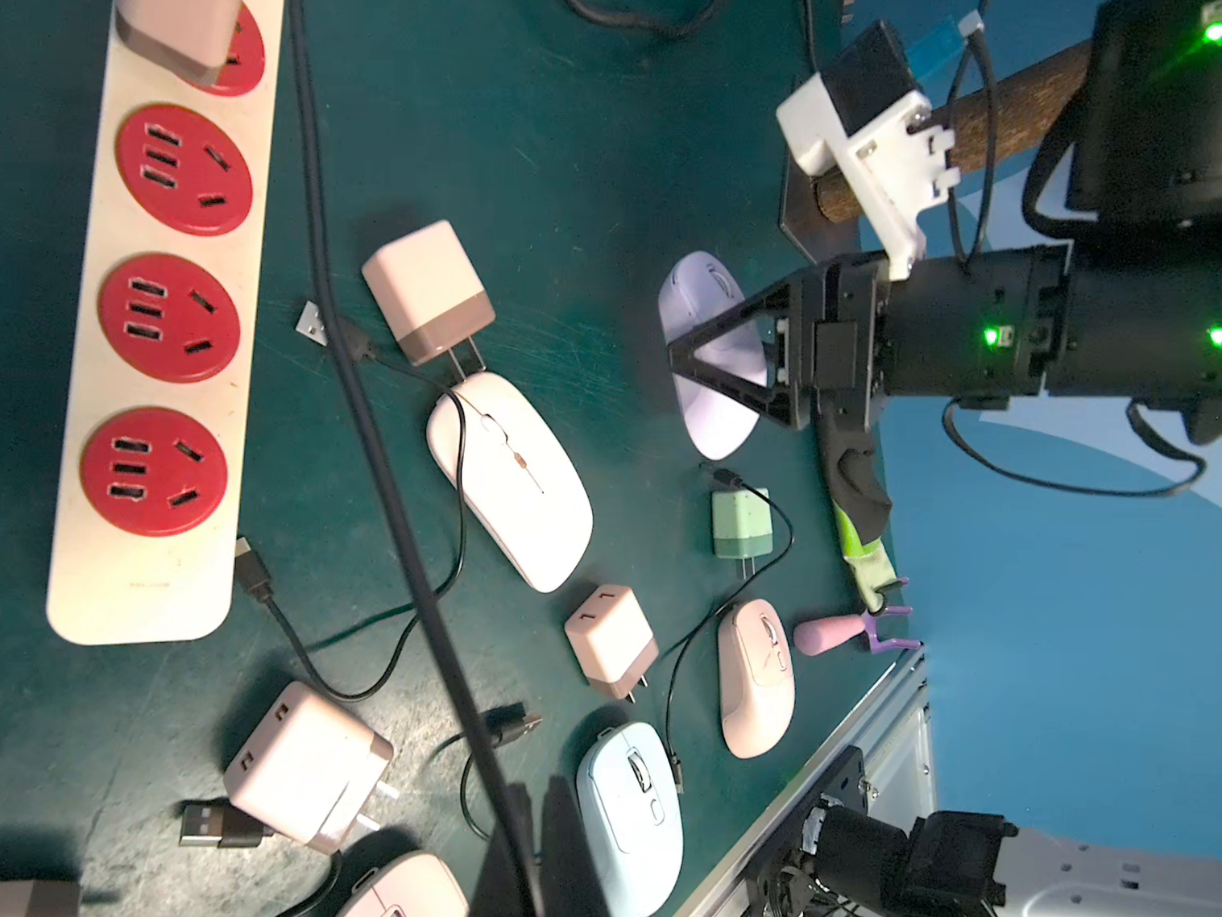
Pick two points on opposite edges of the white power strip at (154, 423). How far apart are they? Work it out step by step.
True size ~ 16.2 cm
Edges: (135, 641), (185, 82)
Size in pixels = sqrt((185 - 135)**2 + (641 - 82)**2) = 561 px
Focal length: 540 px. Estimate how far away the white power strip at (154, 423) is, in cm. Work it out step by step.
Depth = focal length * true size / size in pixels = 540 * 16.2 / 561 = 15.6 cm
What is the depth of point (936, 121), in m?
0.208
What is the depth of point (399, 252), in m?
0.220
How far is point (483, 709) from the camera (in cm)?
26.6
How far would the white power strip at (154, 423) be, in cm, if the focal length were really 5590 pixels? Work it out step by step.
Depth = focal length * true size / size in pixels = 5590 * 16.2 / 561 = 161.4 cm
